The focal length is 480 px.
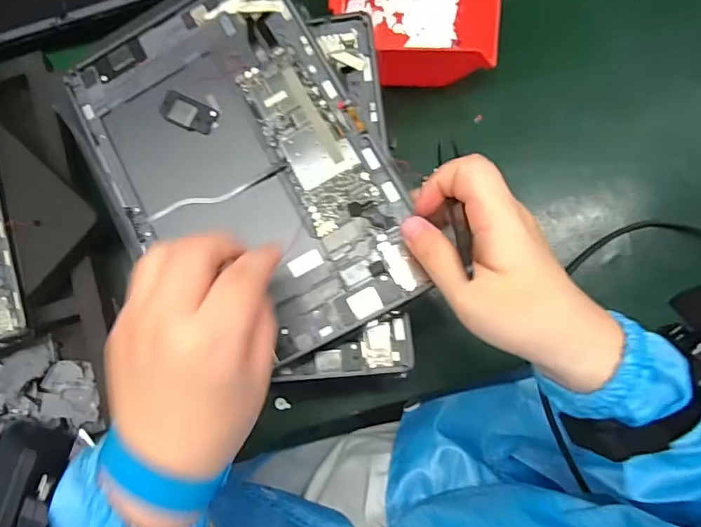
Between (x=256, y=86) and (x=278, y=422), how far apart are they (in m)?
0.37

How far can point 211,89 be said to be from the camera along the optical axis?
0.33 m

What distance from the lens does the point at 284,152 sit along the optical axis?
0.32 meters

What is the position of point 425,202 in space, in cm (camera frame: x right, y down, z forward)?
(3.8, -3.3, 27.7)

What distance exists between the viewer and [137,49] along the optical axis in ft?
1.09

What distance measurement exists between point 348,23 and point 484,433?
0.38m

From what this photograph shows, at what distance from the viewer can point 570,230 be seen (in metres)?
0.44

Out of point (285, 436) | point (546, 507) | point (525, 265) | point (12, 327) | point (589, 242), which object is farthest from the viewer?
point (285, 436)

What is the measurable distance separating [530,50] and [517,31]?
0.81 inches

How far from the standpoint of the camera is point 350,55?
0.36m

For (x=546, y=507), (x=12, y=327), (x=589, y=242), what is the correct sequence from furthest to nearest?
1. (x=589, y=242)
2. (x=12, y=327)
3. (x=546, y=507)

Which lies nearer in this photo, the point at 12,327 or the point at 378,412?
the point at 12,327

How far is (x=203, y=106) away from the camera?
1.050 feet

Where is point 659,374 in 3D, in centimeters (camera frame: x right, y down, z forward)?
(14.3, 5.3, 25.5)

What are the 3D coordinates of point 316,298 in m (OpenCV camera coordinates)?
(-0.023, 0.022, 0.301)

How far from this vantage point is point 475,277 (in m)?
0.26

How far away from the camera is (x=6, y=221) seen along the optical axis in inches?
13.85

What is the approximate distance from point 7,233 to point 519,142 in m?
0.44

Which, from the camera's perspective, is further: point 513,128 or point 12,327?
point 513,128

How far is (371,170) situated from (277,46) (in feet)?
0.35

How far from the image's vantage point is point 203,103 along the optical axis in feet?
1.05

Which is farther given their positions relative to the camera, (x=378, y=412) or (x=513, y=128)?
(x=378, y=412)

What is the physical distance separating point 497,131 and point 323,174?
0.710 ft
